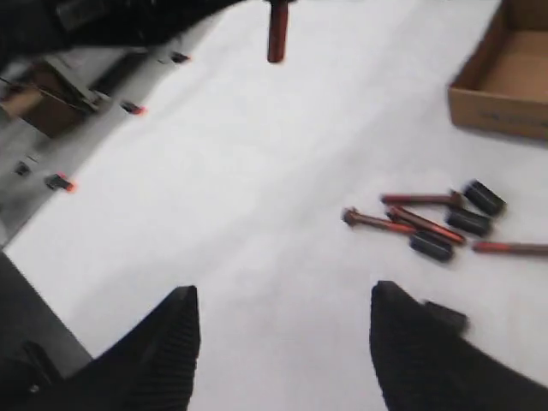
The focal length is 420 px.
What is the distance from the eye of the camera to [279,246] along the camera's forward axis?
1.158 feet

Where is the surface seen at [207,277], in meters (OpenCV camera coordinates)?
(-0.062, 0.079, 0.366)

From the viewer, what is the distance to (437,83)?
1.269ft

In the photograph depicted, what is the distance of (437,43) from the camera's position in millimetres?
417

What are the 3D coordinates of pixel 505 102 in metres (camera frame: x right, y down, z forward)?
(0.160, -0.060, 0.299)

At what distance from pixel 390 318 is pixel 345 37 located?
0.437 m

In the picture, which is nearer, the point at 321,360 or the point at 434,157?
the point at 321,360

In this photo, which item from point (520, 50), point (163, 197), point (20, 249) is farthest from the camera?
point (20, 249)

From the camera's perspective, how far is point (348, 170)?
0.370 metres

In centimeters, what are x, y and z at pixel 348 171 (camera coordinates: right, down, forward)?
(6.1, -1.4, 37.0)

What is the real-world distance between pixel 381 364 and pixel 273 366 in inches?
8.97

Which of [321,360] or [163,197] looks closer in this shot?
[321,360]

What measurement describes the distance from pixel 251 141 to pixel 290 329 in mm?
210

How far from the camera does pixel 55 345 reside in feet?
1.517

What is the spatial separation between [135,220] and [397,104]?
29.2 centimetres

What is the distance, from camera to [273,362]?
299mm

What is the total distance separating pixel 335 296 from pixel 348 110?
190 millimetres

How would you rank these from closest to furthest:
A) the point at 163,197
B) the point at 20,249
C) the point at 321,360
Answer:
1. the point at 321,360
2. the point at 163,197
3. the point at 20,249

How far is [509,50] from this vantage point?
370mm

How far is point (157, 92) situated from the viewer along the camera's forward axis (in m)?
0.579

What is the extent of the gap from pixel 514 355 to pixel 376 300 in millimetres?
192

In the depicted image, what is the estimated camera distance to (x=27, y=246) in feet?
1.665
